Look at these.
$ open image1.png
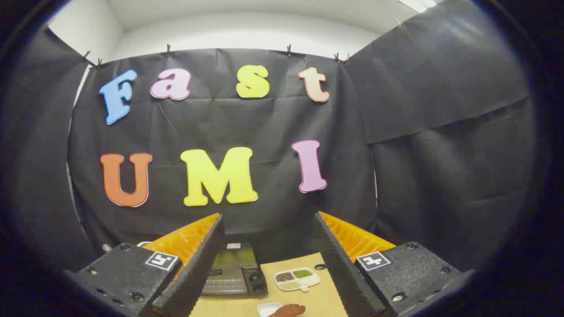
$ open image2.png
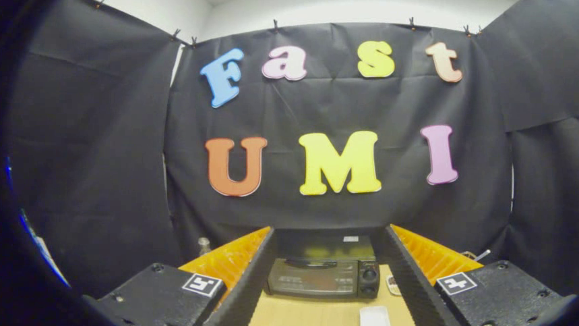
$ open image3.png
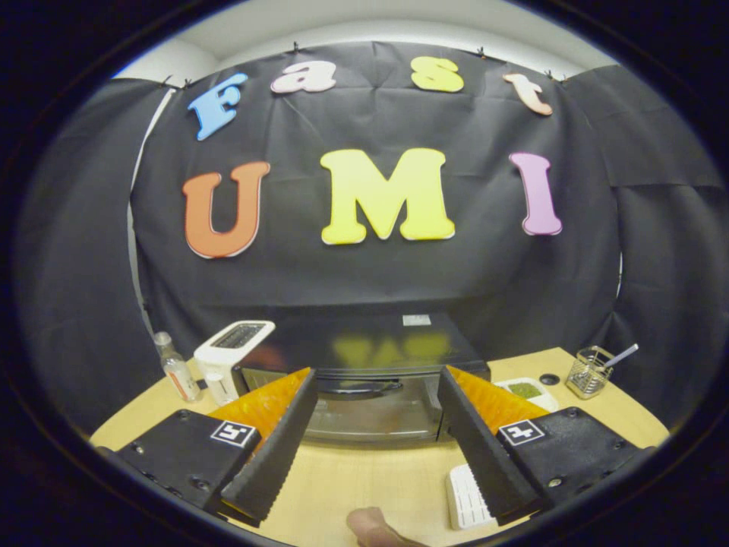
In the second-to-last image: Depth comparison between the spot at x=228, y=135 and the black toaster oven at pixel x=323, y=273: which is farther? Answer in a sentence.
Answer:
The spot at x=228, y=135 is further.
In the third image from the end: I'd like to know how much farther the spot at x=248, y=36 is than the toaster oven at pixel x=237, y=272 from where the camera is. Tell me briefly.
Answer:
Looks like 25.4 in.
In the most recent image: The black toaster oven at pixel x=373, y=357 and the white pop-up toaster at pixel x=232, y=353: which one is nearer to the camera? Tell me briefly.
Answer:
Looks like the black toaster oven.
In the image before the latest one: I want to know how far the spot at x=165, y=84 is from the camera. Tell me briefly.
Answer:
Looks like 38.8 in.
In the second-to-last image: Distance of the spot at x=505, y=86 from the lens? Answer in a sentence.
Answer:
I'd estimate 24.3 in.
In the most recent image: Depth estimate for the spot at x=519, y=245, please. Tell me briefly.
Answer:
Close to 23.4 in.
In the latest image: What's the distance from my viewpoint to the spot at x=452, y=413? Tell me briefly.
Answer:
4.0 in, roughly.
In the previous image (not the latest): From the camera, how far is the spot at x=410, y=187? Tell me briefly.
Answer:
About 32.4 in from the camera.
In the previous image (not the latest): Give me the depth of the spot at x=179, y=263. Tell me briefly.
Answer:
About 38.3 in from the camera.
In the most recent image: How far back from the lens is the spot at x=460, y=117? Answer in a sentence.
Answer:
Its depth is about 22.8 in.
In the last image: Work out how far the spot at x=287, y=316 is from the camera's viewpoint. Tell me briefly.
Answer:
Roughly 24.8 in from the viewpoint.
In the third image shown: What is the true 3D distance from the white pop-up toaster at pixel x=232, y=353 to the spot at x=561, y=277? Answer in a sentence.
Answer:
I'd say 36.1 in.
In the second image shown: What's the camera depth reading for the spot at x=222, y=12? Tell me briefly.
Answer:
Looks like 49.2 in.
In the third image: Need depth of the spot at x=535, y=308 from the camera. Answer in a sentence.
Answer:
I'd say 24.3 in.
